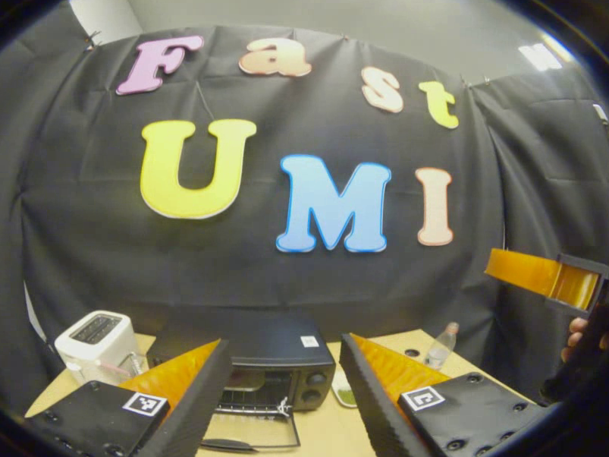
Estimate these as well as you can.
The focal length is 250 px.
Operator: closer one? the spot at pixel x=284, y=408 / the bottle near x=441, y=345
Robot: The spot at pixel x=284, y=408.
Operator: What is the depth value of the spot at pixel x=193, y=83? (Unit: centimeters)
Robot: Approximately 59.8 centimeters.
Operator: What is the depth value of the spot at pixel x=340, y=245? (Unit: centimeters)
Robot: Approximately 73.2 centimeters.
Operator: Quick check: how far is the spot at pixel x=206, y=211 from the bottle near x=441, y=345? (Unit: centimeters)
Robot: Approximately 71.8 centimeters.
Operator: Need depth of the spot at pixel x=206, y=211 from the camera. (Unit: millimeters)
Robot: Approximately 632 millimeters.
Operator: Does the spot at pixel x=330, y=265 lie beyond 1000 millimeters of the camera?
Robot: No.
